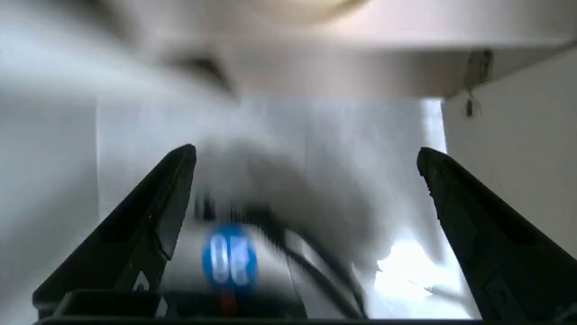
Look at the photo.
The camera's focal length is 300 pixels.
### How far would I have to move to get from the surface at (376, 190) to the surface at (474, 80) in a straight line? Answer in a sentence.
The Euclidean distance from the surface at (376, 190) to the surface at (474, 80) measures 13.6 in.

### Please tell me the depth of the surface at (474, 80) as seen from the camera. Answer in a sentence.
The surface at (474, 80) lies at roughly 14.9 in from the camera.

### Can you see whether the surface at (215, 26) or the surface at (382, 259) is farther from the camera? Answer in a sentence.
Depth comparison of the surface at (215, 26) and the surface at (382, 259): the farther is the surface at (382, 259).

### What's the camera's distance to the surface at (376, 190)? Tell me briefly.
The surface at (376, 190) is at a depth of 26.6 in.

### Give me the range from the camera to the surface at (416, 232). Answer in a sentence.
The surface at (416, 232) has a depth from the camera of 26.3 in.

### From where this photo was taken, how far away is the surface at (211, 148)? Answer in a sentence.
The camera sees the surface at (211, 148) at a depth of 28.8 in.

